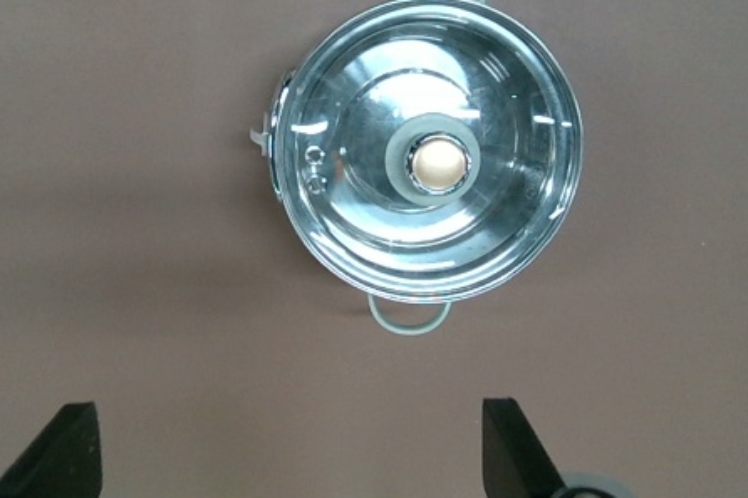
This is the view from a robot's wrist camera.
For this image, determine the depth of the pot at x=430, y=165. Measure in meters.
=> About 0.46 m.
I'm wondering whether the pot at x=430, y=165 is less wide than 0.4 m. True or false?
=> True.
